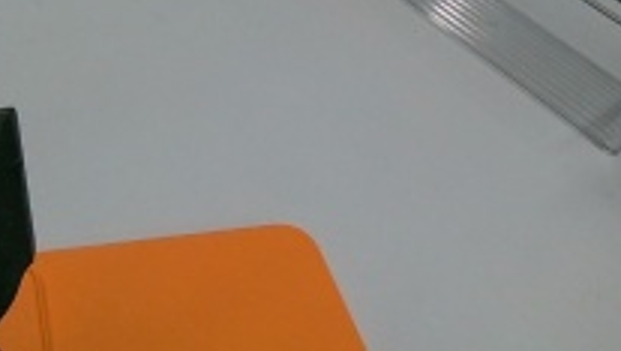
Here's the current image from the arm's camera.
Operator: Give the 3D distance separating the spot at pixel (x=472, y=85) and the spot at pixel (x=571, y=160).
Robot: 3.0 in.
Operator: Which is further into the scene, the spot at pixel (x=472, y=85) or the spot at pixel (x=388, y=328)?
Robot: The spot at pixel (x=472, y=85).
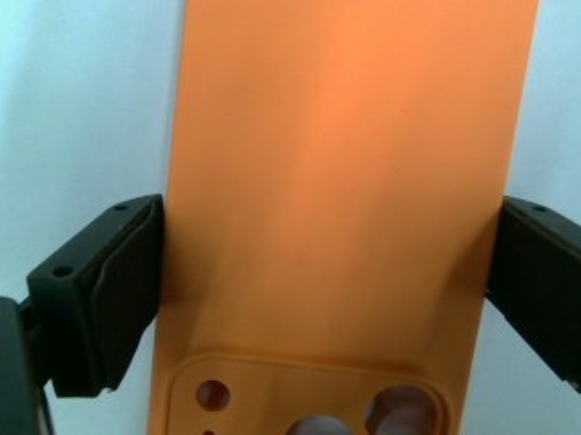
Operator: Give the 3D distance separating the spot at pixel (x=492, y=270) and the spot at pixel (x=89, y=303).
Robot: 3.1 in.
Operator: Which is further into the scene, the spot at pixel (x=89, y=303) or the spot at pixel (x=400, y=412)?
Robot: The spot at pixel (x=400, y=412).
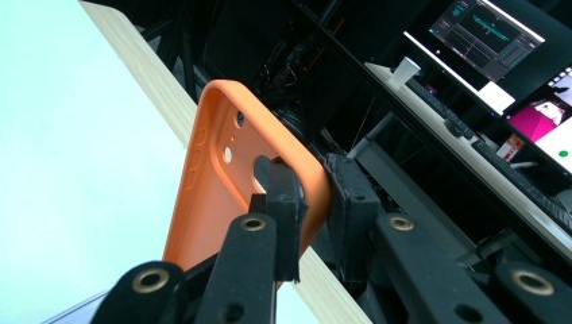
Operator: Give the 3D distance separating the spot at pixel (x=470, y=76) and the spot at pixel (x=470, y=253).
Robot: 31.8 in.
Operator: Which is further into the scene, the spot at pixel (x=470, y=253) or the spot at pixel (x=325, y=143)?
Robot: The spot at pixel (x=325, y=143).
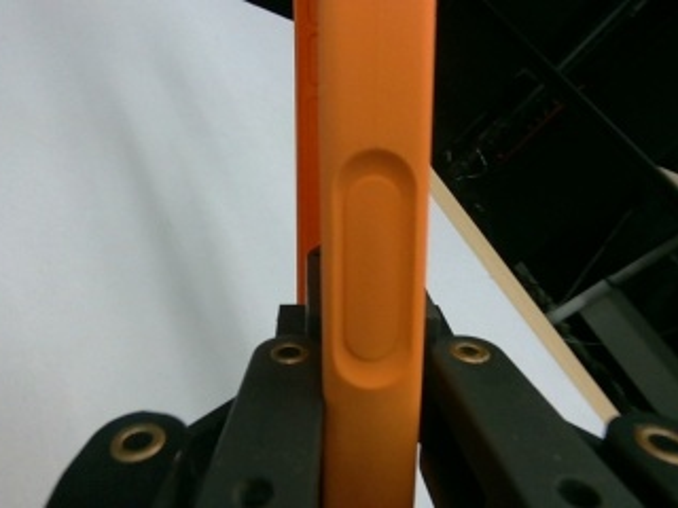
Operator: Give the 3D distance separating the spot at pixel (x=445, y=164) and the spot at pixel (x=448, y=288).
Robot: 60.7 in.
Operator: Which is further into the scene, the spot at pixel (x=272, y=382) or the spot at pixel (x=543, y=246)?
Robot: The spot at pixel (x=543, y=246).
